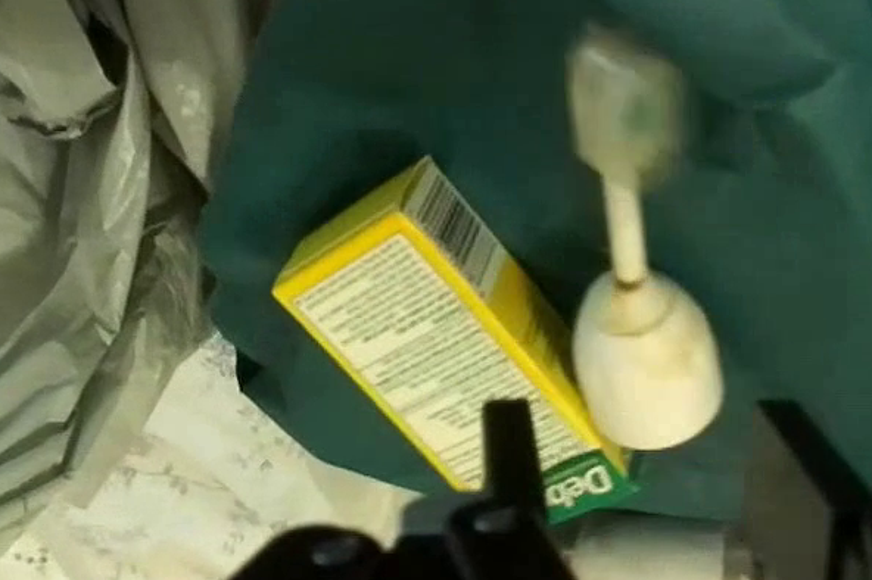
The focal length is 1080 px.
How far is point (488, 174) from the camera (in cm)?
26.7
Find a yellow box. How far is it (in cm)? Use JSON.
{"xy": [404, 287], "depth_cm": 26.8}
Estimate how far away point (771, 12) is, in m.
0.174
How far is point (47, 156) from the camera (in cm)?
31.0
